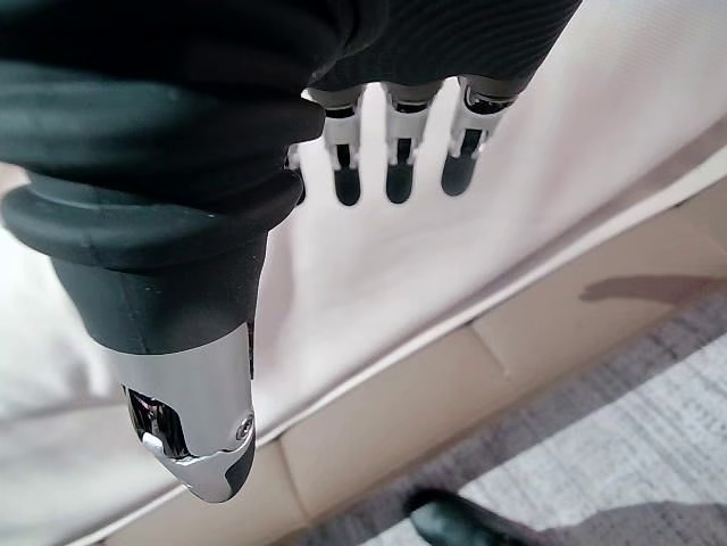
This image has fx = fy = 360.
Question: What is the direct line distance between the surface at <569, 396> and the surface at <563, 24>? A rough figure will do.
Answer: 54 cm.

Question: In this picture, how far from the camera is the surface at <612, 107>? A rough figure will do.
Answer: 27 cm.

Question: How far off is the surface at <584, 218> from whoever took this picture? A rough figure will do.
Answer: 33 cm.

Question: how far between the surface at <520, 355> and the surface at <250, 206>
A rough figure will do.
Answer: 33 cm.

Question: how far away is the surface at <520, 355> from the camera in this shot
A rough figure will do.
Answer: 33 cm.

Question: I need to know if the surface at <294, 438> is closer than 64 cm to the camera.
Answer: Yes.

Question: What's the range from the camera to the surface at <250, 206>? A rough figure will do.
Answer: 6 cm.

